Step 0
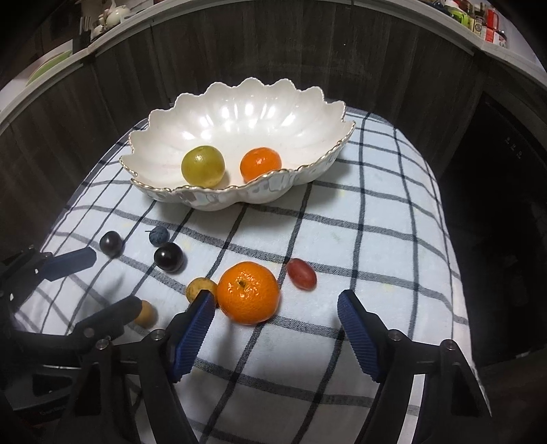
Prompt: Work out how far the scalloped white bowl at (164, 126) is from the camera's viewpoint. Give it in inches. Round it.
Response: The scalloped white bowl at (164, 126) appears at a camera distance of 10 inches.

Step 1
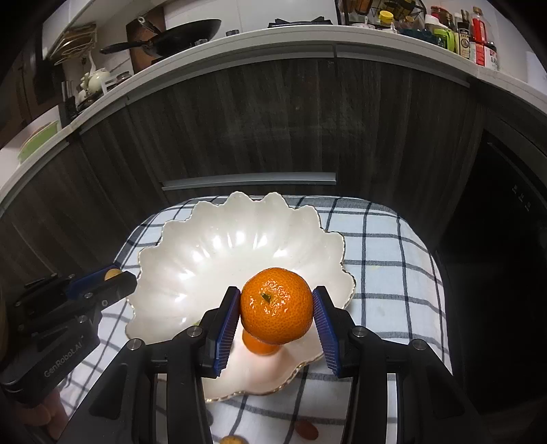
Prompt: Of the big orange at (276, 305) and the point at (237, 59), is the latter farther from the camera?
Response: yes

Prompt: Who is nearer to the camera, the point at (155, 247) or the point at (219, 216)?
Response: Of the point at (155, 247) and the point at (219, 216), the shallower in depth is the point at (155, 247).

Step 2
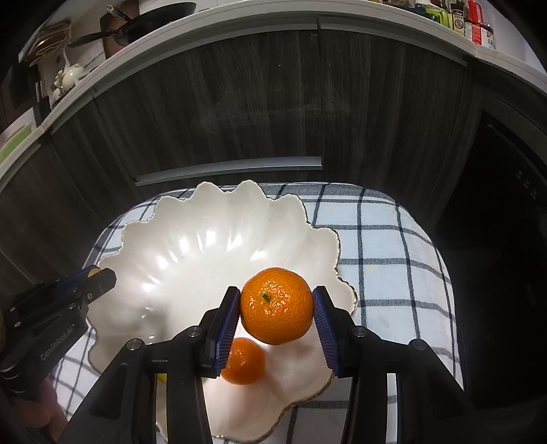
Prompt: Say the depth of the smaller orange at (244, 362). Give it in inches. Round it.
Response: Along the camera's viewing axis, the smaller orange at (244, 362) is 6 inches out.

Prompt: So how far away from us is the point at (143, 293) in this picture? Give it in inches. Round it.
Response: Along the camera's viewing axis, the point at (143, 293) is 9 inches out.

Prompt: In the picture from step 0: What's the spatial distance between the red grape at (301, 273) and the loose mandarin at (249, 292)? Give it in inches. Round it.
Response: The straight-line distance between the red grape at (301, 273) and the loose mandarin at (249, 292) is 2 inches.

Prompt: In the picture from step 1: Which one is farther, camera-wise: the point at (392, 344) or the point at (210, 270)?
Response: Between the point at (392, 344) and the point at (210, 270), the greater distance from the camera belongs to the point at (210, 270).

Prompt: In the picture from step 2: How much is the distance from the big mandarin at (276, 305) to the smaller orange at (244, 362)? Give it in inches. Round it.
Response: distance from the big mandarin at (276, 305) to the smaller orange at (244, 362) is roughly 3 inches

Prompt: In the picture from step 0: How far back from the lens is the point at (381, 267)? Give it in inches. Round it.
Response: As far as I can tell, the point at (381, 267) is 7 inches from the camera.

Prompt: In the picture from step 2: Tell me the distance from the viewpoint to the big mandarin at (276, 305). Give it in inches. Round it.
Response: The distance from the camera to the big mandarin at (276, 305) is 4 inches.

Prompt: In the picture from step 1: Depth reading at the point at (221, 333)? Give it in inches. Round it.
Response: From the lens, the point at (221, 333) is about 3 inches away.

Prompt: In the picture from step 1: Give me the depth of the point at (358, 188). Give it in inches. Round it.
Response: Along the camera's viewing axis, the point at (358, 188) is 22 inches out.

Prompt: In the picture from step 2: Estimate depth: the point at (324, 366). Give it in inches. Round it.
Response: The depth of the point at (324, 366) is 5 inches.

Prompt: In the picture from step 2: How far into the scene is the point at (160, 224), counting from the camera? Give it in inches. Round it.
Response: The camera sees the point at (160, 224) at a depth of 10 inches.

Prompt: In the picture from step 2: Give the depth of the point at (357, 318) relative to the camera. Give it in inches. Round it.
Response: The camera depth at the point at (357, 318) is 8 inches.

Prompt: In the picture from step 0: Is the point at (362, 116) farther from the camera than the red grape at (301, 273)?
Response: yes

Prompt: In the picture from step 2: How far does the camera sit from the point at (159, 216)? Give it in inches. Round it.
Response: The camera depth at the point at (159, 216) is 10 inches.

